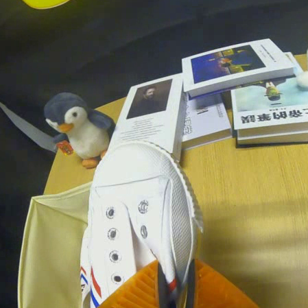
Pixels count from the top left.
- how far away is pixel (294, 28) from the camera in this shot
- Approximately 484 mm
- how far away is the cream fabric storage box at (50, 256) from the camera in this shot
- Approximately 364 mm
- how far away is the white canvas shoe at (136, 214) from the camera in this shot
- Approximately 141 mm
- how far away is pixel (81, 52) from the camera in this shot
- Approximately 688 mm
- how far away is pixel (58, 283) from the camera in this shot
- Approximately 346 mm
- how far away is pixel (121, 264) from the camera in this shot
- Approximately 127 mm
